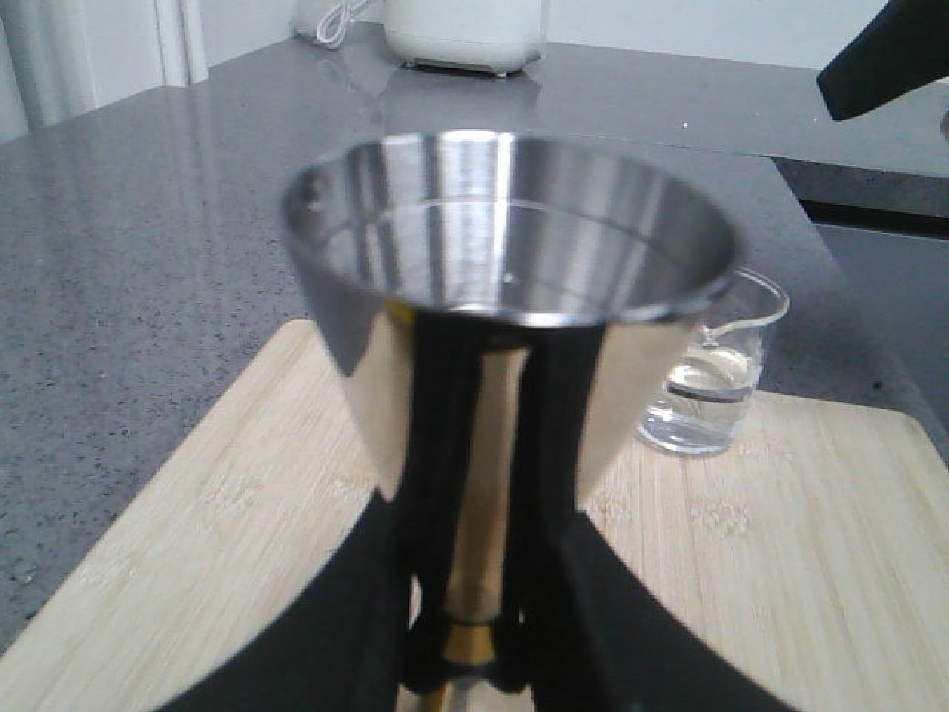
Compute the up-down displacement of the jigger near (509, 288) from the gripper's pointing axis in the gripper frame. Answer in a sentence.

In the gripper frame, the jigger near (509, 288)'s up/down displacement from the approach line is 43mm up.

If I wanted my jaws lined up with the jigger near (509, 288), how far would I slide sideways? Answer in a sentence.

I need to move sideways to line up with the jigger near (509, 288), and the move is 5mm to the right.

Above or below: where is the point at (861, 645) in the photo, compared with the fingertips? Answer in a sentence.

In the photo, the point at (861, 645) is below the fingertips.

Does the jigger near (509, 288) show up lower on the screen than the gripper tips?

No.

